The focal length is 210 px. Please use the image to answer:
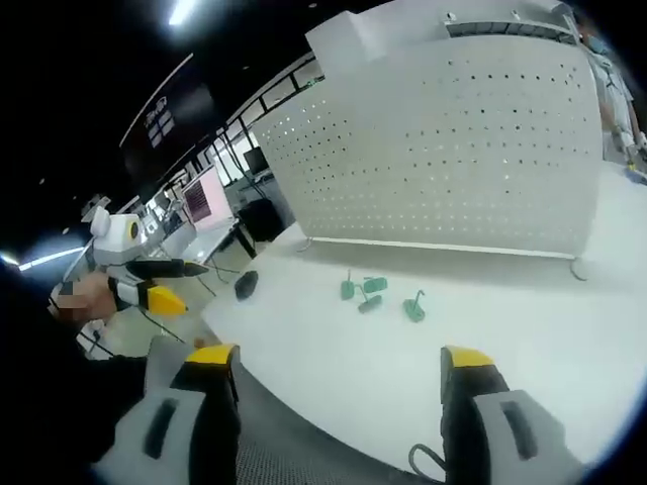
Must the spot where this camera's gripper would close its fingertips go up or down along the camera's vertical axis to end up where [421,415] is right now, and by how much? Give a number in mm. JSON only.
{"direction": "down", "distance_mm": 142}

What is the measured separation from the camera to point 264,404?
265 millimetres

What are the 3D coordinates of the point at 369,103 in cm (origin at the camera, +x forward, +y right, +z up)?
(28.7, 5.3, 23.5)

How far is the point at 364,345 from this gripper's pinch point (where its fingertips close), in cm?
19.5

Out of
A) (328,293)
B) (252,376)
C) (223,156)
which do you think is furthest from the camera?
(223,156)

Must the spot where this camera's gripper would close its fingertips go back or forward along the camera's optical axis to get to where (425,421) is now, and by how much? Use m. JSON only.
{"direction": "forward", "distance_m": 0.043}

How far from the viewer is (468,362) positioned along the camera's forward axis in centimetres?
6.7

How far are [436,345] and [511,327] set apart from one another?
0.117 meters

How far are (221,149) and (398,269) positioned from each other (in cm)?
664.1

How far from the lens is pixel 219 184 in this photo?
0.683m

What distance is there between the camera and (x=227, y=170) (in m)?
5.492

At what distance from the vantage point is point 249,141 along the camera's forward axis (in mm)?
4687

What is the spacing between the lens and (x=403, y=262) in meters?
0.414

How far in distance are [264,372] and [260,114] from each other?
5178mm

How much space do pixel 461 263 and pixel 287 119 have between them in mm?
454

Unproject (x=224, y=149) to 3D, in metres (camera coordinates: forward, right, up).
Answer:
(5.142, -3.266, 2.895)

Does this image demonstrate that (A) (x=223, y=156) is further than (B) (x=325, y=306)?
Yes

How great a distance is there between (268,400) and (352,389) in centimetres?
14.6

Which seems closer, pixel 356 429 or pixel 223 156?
pixel 356 429

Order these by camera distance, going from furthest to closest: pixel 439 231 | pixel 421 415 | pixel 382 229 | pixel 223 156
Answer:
1. pixel 223 156
2. pixel 382 229
3. pixel 439 231
4. pixel 421 415

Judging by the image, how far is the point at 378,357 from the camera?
0.894 ft

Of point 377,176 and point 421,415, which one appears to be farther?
point 377,176

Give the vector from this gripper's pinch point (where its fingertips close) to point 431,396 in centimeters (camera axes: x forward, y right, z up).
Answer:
(6.8, 10.3, -12.5)

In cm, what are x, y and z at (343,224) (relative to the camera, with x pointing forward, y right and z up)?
(51.7, 1.5, 5.7)

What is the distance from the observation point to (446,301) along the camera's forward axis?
0.300m

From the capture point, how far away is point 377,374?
25.0 centimetres

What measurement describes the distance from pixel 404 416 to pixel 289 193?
0.542m
